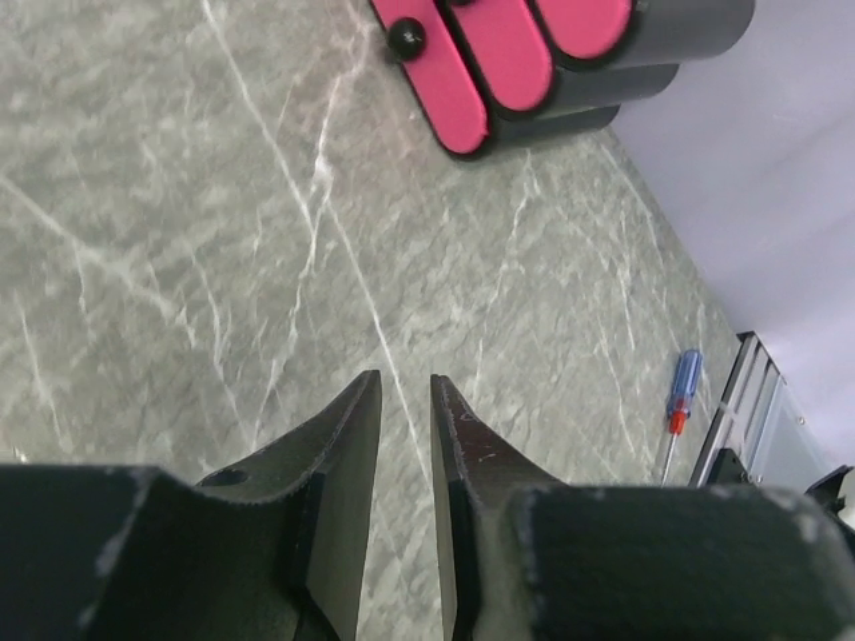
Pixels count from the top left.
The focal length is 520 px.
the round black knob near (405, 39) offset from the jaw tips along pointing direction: 12.5 inches
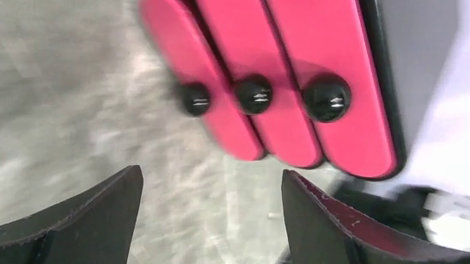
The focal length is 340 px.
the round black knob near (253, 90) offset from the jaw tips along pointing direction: 3.7 inches
